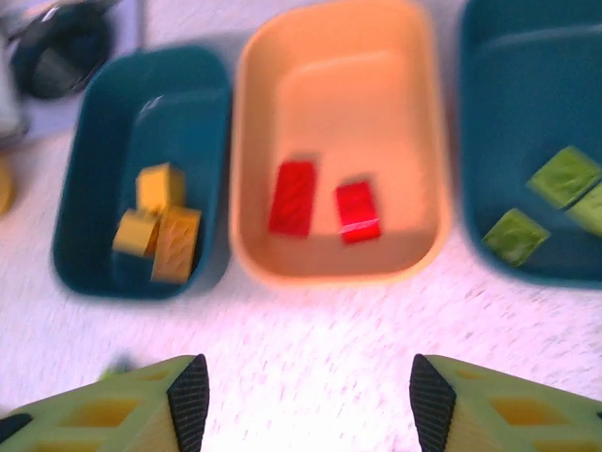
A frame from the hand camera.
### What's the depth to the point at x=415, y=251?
32 centimetres

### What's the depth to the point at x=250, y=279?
36 centimetres

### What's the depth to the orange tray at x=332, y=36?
36 centimetres

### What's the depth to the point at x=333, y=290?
33 centimetres

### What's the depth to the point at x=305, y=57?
38 centimetres

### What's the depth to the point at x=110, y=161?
40 centimetres

